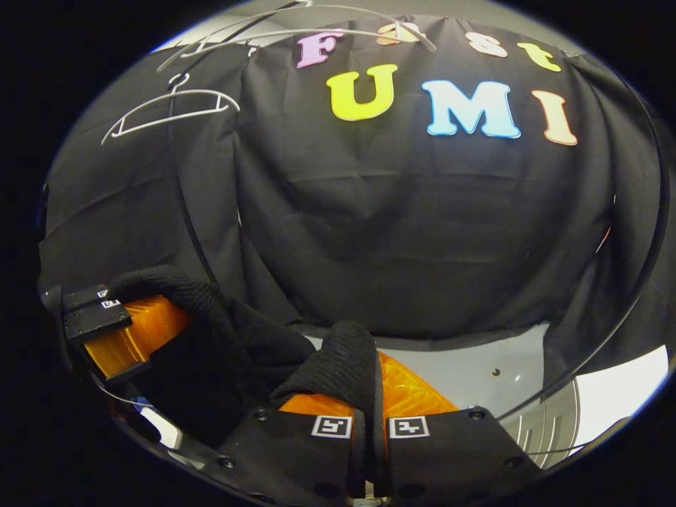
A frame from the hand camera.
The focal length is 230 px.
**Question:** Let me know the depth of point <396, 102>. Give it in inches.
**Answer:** It's roughly 24.4in from the lens.

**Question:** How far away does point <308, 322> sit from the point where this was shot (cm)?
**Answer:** About 113.3cm.

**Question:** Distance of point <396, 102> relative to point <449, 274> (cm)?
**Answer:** 77.2cm

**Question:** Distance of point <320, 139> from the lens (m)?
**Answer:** It's about 0.748m away.

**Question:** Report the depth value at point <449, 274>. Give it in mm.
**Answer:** Depth: 788mm.

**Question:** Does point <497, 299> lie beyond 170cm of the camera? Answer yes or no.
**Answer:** no

